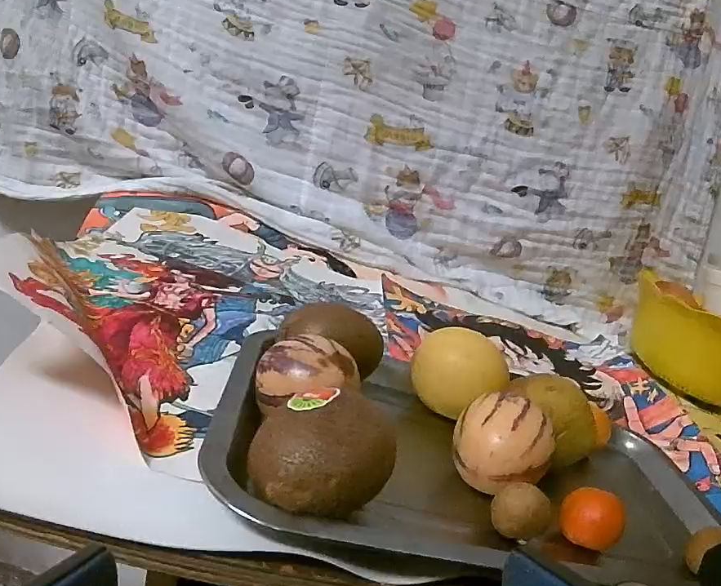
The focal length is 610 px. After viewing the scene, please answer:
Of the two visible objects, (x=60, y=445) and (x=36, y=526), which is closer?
(x=36, y=526)

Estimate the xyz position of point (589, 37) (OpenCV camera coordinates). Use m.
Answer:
(0.262, -0.301, 0.617)

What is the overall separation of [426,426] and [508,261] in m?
0.391

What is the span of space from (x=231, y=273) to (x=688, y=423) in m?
0.404

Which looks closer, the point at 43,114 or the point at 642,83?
the point at 43,114

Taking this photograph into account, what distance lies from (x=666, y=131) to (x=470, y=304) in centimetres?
33.6

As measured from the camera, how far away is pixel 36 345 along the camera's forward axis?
11.46 inches

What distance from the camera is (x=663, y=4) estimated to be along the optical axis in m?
0.607

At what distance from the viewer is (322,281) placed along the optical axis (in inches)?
22.28

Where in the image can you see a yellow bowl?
(701,349)

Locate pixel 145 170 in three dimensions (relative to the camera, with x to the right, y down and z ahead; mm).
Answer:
(-226, -138, 616)

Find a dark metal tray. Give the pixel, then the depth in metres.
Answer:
[436, 500], 0.275 metres

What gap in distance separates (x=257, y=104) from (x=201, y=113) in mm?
59

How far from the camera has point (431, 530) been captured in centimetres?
25.0

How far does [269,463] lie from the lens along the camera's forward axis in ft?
0.705

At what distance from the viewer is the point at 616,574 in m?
0.249

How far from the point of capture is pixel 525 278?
71.0cm

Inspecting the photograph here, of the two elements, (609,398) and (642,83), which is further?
(642,83)

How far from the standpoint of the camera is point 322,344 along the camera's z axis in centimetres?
28.9
